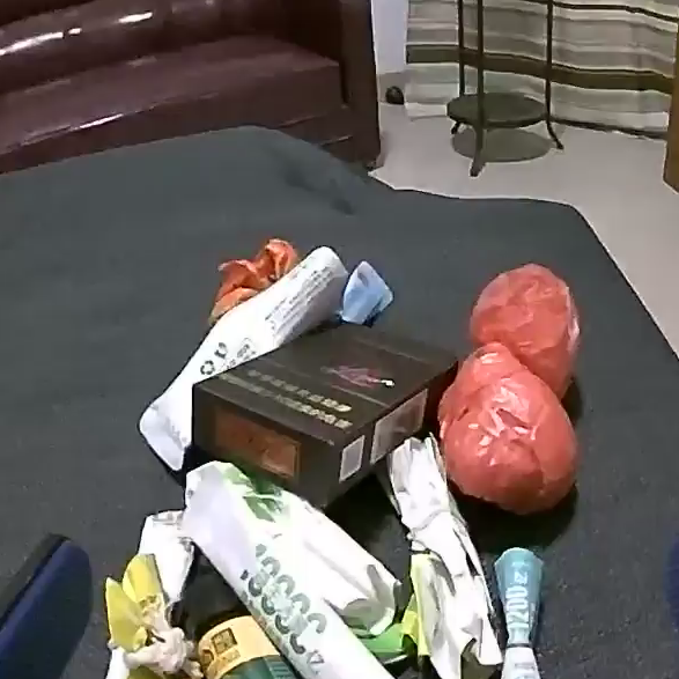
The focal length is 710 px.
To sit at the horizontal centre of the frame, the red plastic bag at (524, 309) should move left.
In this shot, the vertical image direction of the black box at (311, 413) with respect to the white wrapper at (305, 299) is down.
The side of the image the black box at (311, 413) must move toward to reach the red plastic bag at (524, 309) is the right.
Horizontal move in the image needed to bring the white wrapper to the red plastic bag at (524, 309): right.
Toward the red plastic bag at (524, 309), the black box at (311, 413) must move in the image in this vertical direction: up.
